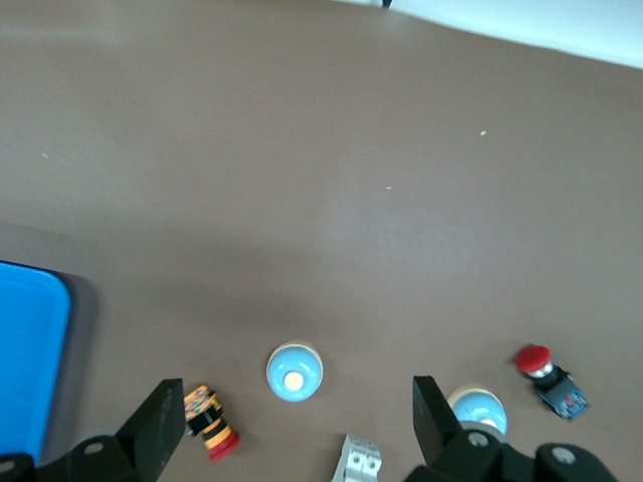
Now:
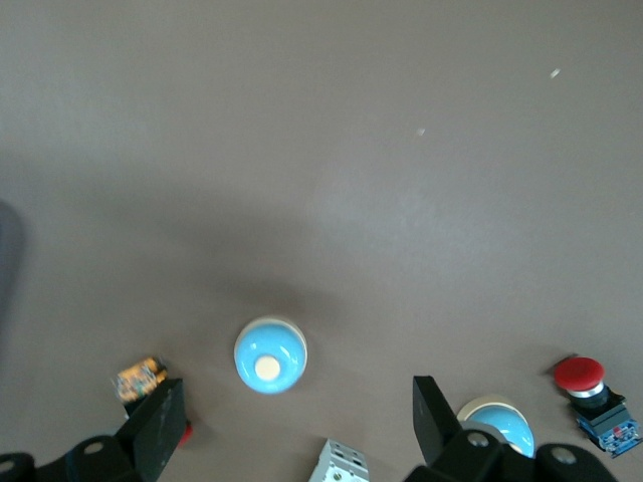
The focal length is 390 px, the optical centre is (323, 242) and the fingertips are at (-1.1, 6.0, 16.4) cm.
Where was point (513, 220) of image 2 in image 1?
[468, 246]
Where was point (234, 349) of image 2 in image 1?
[266, 370]
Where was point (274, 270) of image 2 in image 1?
[290, 305]
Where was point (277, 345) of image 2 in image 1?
[299, 362]
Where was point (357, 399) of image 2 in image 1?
[365, 399]
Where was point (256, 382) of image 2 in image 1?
[286, 393]
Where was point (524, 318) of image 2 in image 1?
[487, 320]
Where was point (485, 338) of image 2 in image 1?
[459, 340]
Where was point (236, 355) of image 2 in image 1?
[268, 375]
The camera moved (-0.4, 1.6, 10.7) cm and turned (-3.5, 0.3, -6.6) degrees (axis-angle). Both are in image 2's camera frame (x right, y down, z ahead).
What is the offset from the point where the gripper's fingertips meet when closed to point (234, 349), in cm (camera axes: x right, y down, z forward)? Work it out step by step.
In image 1: (266, 370)
Lens distortion: small
With the camera's turn undone = (266, 370) rotated by (3.5, -0.3, 6.6) degrees = (252, 337)
Parallax in x = 252 - 234 = 18 px
Pixels from centre = 252 - 323 = -71 px
Depth = (focal length * move right - pixels from centre * move ahead) / parallax = (390 * (-0.4) - (-71) * 10.7) / 18 = (-156 - (-759.7)) / 18 = 603.7 / 18 = 33.5 cm
Right of the camera = (x - centre x) * depth / focal length = (234 - 323) * 33.5 / 390 = -7.6 cm
Down from the camera = (y - centre y) * depth / focal length = (349 - 242) * 33.5 / 390 = 9.2 cm
Offset = (right, down, depth) - fingertips = (-7.6, 9.2, 33.5) - (-1.1, 6.0, 16.4) = (-6.5, 3.2, 17.1) cm
Between the fingers? no
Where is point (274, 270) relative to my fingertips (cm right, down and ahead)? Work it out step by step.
In image 1: (290, 305)
Lens distortion: small
With the camera's turn undone = (290, 305) rotated by (3.5, -0.3, 6.6) degrees = (283, 277)
Parallax in x = 283 - 274 = 9 px, too small to triangulate
Depth ~ 34.6 cm
Right of the camera = (x - centre x) * depth / focal length = (274 - 323) * 34.6 / 390 = -4.3 cm
Down from the camera = (y - centre y) * depth / focal length = (270 - 242) * 34.6 / 390 = 2.5 cm
Offset = (right, down, depth) - fingertips = (-4.3, 2.5, 34.6) - (-1.1, 6.0, 16.4) = (-3.2, -3.5, 18.2) cm
Between the fingers? no
